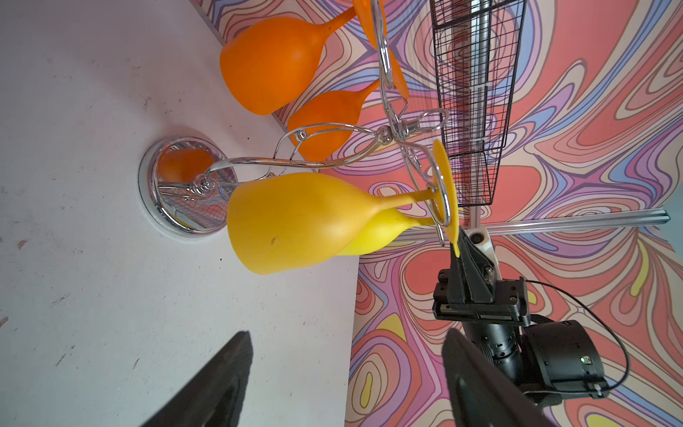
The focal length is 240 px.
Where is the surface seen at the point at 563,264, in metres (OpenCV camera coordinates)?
(0.698, 0.162, 0.757)

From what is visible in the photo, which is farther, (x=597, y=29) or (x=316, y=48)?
(x=597, y=29)

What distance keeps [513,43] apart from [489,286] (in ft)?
1.448

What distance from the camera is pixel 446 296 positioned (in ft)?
0.952

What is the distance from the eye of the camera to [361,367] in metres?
0.842

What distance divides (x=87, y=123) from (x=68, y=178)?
6.3 cm

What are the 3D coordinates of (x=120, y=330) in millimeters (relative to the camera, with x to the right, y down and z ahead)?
(-262, 132, 278)

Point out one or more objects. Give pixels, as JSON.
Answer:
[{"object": "wine glass rack", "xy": [173, 210]}, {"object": "orange glasses", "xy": [273, 63]}]

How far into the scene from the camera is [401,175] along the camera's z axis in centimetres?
76.5

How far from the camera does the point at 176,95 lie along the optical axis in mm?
370

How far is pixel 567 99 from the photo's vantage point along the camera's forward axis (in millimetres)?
523

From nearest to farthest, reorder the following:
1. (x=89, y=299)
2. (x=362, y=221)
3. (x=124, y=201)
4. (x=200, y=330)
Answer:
(x=362, y=221)
(x=89, y=299)
(x=124, y=201)
(x=200, y=330)

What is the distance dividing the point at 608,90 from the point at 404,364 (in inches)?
33.33

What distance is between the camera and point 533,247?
2.684 ft

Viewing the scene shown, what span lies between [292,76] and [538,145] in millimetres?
656

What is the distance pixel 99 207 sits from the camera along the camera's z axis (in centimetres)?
27.4

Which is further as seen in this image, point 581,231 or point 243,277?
point 581,231

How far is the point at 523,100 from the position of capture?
0.533 m
